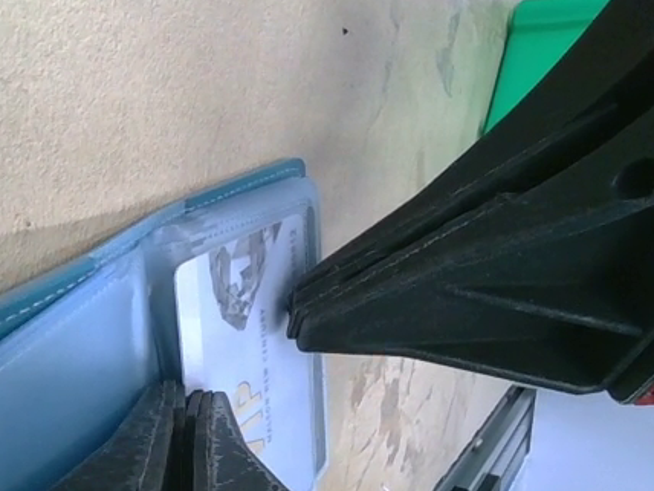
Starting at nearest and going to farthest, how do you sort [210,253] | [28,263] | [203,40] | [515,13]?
1. [28,263]
2. [210,253]
3. [203,40]
4. [515,13]

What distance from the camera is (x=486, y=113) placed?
17.24 inches

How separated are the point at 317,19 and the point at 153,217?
0.103 metres

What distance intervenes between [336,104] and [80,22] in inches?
4.78

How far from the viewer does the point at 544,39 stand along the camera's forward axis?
1.486ft

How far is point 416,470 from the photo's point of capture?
379 millimetres

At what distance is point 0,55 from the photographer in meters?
0.108

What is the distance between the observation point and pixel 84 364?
4.45 inches

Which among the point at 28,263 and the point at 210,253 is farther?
the point at 210,253

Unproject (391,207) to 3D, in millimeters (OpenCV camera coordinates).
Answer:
(27, -16, 296)

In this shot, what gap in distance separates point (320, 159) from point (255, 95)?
4.6cm

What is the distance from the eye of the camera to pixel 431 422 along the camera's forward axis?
396mm

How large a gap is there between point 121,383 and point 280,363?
56mm

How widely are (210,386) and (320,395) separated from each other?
54mm

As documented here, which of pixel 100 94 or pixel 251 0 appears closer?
pixel 100 94

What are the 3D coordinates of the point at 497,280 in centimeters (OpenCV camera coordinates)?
(3.9, 0.9, 16.3)

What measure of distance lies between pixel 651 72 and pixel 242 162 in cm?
9.6

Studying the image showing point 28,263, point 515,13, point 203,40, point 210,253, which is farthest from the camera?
point 515,13

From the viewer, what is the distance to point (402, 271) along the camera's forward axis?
15.7 centimetres

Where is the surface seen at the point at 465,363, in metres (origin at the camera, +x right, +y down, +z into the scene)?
(0.034, 0.030, 0.173)

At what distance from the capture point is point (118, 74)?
0.135m

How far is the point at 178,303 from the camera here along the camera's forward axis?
13.4 centimetres

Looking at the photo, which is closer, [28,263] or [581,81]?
[28,263]
